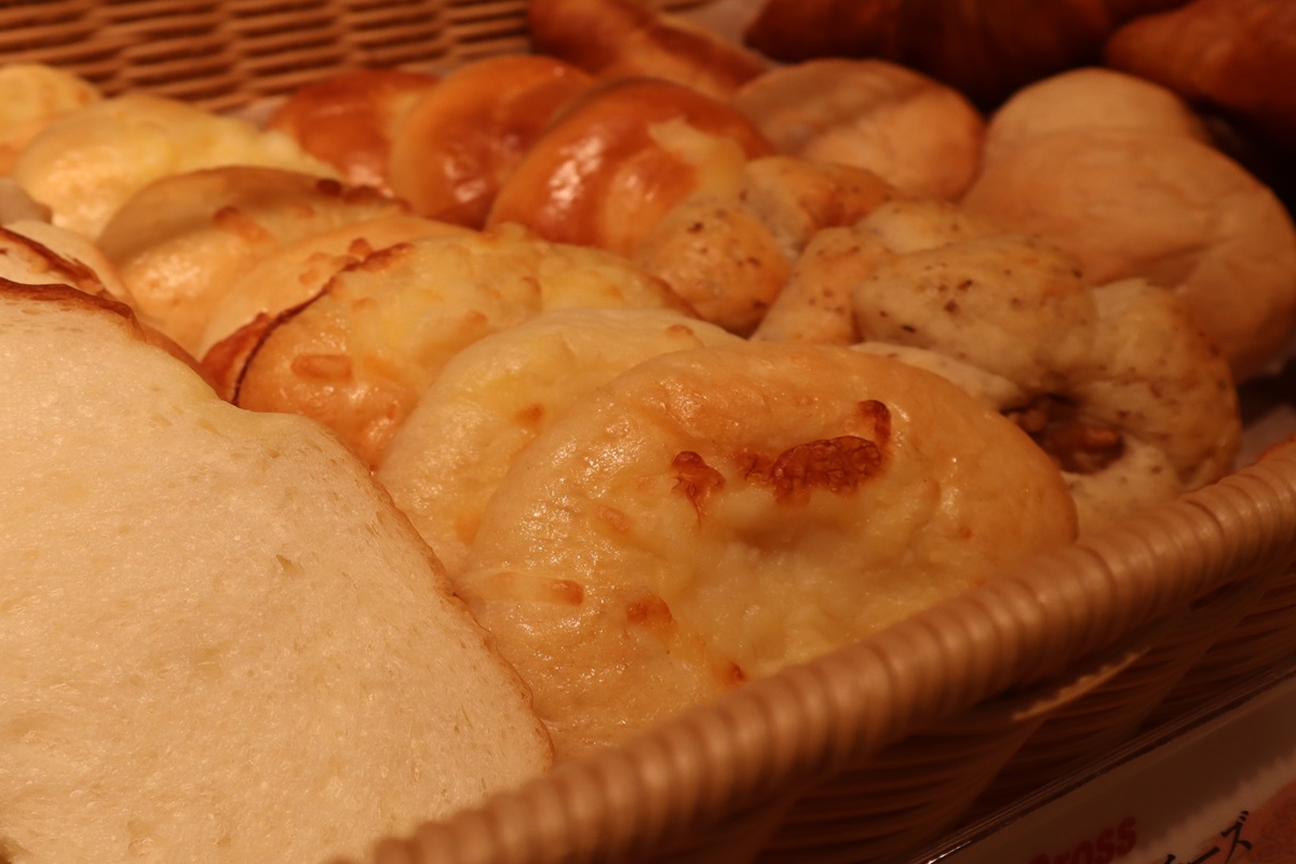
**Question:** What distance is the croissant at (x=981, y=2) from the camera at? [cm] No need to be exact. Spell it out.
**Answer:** forty-eight centimetres

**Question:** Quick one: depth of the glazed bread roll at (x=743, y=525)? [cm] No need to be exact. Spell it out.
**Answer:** twenty-six centimetres

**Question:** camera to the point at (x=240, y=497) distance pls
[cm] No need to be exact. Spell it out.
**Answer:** twenty-five centimetres

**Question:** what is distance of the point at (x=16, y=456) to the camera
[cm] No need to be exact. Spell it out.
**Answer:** twenty-five centimetres

